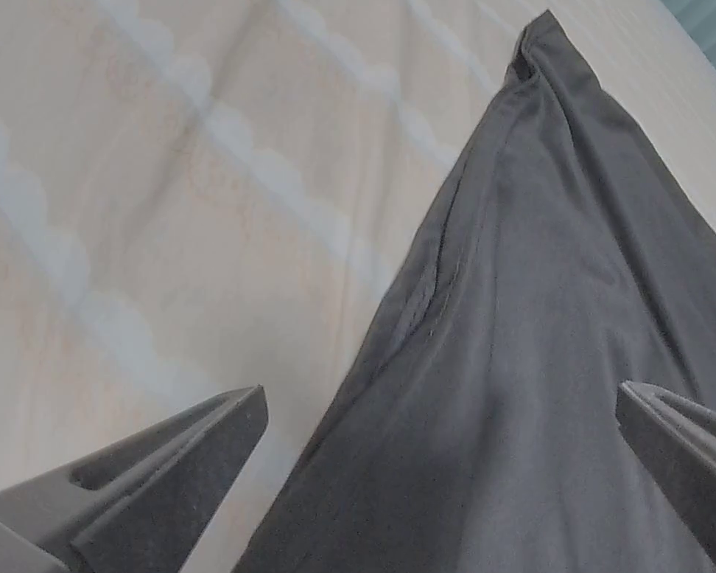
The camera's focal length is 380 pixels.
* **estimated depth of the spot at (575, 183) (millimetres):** 191
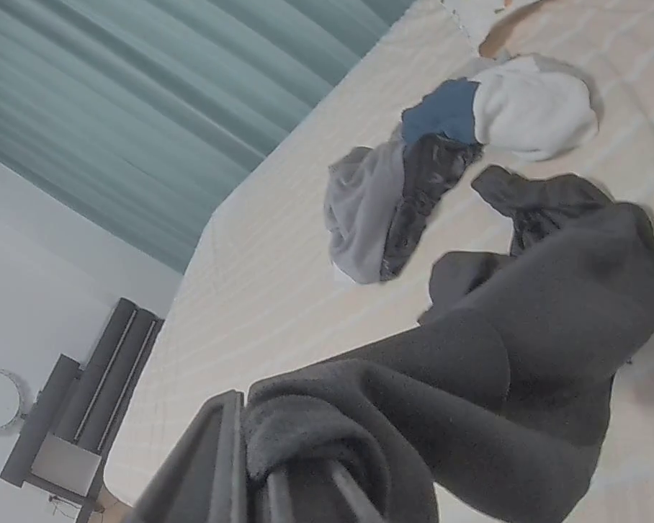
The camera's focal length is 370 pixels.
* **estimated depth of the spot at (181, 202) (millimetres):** 2442
